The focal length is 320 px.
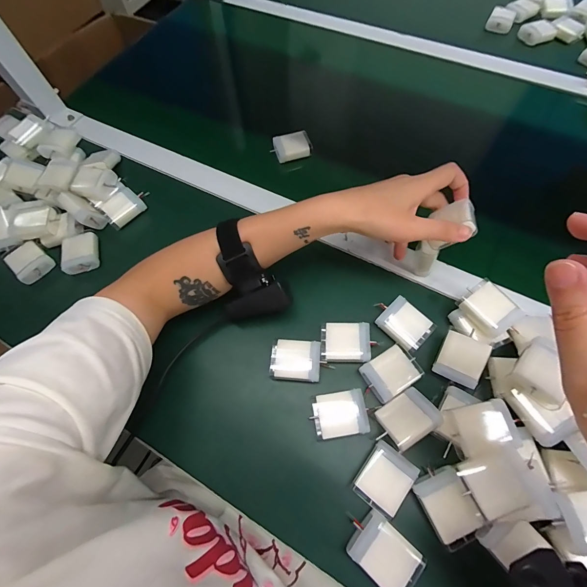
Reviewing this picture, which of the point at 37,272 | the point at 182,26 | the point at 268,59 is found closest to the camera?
the point at 37,272

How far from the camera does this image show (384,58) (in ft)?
5.024

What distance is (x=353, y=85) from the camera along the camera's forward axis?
65.05 inches

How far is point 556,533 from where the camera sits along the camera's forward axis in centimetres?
26.2

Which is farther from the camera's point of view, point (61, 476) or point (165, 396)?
point (165, 396)

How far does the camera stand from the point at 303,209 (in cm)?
29.4

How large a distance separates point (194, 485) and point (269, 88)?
190.6cm

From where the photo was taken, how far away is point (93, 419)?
0.709ft

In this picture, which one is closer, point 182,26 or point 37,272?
point 37,272

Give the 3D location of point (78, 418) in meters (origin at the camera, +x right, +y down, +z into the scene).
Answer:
(-0.141, 0.082, 0.206)

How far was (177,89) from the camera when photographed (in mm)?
768

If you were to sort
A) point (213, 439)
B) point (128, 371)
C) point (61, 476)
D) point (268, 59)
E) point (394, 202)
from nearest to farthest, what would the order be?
point (61, 476) < point (128, 371) < point (394, 202) < point (213, 439) < point (268, 59)

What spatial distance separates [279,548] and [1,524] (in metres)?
0.294

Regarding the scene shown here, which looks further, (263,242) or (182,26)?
(182,26)

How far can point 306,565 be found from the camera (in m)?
0.341

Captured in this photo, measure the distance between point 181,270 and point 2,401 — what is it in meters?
0.160

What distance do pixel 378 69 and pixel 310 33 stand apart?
1.217 feet

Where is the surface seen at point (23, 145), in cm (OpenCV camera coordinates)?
(-41.4, -22.7, 48.3)

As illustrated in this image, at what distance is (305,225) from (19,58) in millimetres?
521

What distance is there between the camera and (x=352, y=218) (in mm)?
287

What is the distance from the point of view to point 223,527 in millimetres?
270

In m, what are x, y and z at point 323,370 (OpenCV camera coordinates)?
(0.032, 0.081, 0.335)

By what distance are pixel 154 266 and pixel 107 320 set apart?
0.256 ft
